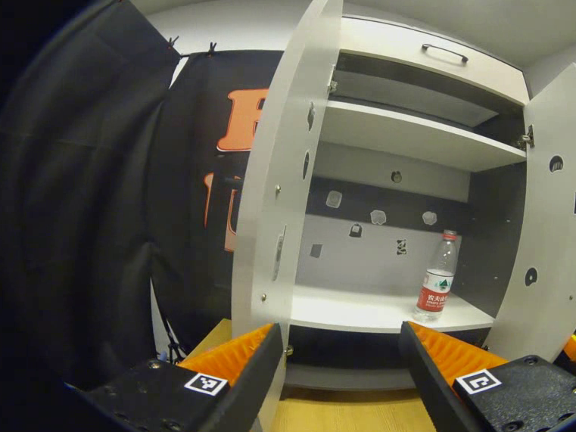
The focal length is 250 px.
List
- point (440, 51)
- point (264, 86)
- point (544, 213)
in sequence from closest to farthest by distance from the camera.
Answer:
point (544, 213) < point (440, 51) < point (264, 86)

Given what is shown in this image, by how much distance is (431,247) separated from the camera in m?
0.605

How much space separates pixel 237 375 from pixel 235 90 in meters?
1.062

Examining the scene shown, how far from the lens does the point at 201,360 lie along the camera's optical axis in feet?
0.315

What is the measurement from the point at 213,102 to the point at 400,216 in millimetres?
881

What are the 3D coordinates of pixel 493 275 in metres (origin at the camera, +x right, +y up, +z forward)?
(0.466, -0.169, 0.395)

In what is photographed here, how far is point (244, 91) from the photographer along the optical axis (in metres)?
0.876

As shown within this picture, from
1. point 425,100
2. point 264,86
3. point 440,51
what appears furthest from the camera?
point 264,86

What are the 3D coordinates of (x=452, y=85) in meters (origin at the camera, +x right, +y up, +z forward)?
(0.348, 0.340, 0.372)

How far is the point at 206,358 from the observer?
9.8cm

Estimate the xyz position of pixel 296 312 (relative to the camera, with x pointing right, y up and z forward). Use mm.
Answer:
(8, -202, 415)

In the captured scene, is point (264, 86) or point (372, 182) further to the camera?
point (264, 86)

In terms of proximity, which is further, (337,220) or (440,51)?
(337,220)

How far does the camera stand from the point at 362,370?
434 millimetres

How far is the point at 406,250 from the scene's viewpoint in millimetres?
615

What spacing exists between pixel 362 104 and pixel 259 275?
65.5 centimetres

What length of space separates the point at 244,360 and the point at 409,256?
0.630 meters

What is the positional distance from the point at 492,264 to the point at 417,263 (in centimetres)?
22.8

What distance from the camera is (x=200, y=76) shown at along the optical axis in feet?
2.975

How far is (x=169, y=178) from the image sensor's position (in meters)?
0.882

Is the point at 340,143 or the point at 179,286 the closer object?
the point at 340,143

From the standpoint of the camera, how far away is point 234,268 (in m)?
0.146

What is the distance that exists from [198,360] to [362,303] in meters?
0.474
